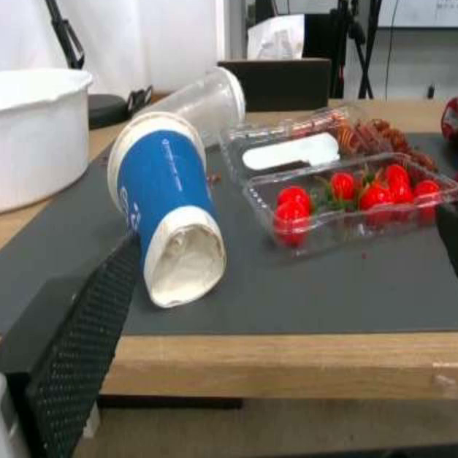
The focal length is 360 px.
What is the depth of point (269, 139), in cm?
46.2
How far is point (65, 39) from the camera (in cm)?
66.8
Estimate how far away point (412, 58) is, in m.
2.74
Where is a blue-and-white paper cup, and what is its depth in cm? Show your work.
Location: (158, 182)
Edges: (126, 217), (211, 199)
Apparent size = √((211 − 126)² + (217 − 199)²) = 87 px
Real size ≈ 6.7 cm
Depth = focal length × real size / apparent size = 360 × 6.7 / 87 = 27.7 cm
